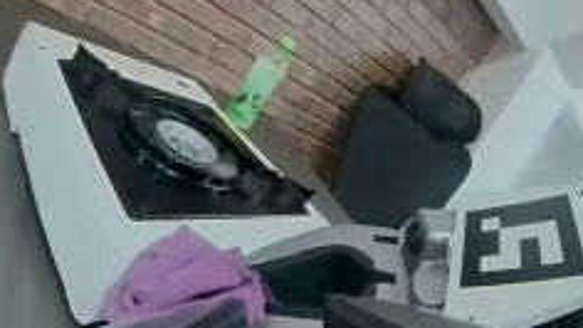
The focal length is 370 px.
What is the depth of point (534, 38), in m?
1.145
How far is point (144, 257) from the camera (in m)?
0.189
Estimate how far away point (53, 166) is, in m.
0.243
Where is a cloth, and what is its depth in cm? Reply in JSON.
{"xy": [179, 274], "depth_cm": 17.9}
